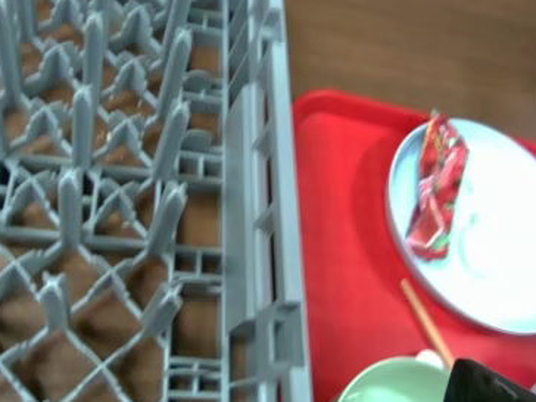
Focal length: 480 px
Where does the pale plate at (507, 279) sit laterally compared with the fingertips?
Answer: 23.4 centimetres to the right.
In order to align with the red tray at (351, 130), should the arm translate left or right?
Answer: Right.
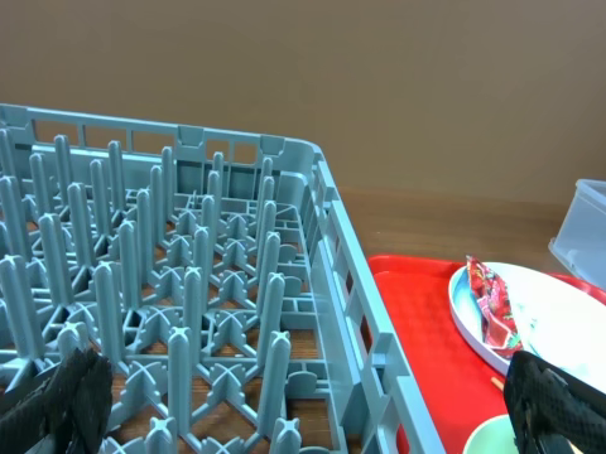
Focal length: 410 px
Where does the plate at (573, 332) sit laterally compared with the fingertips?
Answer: 26.2 centimetres to the right.
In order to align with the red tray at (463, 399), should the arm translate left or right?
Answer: Right.
